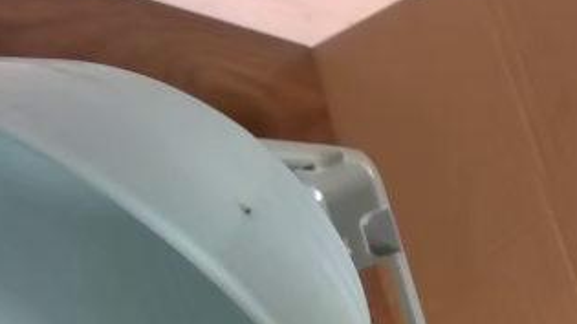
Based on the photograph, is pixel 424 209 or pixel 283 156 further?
pixel 424 209

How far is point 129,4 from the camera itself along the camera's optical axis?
41.5 cm

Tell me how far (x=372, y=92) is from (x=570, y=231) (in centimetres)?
21.6

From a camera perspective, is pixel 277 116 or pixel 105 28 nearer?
pixel 105 28

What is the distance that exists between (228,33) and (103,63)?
0.138 m

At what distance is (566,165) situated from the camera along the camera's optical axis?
0.450 m

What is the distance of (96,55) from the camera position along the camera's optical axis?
37.7 centimetres

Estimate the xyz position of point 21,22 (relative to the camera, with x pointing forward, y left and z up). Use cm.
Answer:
(34.4, 14.3, 7.5)

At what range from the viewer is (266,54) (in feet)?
1.744

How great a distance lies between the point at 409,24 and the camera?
0.531m

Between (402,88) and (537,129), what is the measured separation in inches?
5.04

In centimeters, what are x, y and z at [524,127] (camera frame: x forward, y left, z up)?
(47.0, -19.4, 2.9)

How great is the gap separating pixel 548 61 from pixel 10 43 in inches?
14.80

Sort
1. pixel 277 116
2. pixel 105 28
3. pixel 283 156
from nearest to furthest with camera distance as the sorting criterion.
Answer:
1. pixel 283 156
2. pixel 105 28
3. pixel 277 116

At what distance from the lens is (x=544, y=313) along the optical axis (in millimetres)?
458

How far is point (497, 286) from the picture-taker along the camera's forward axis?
481 mm

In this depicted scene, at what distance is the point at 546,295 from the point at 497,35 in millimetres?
219

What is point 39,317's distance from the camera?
14.5cm

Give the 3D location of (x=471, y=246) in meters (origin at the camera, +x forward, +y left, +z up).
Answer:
(0.494, -0.158, -0.073)

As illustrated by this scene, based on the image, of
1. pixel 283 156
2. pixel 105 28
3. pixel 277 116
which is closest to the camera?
pixel 283 156

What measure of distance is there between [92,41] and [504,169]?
323 mm

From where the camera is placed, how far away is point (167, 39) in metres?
0.435
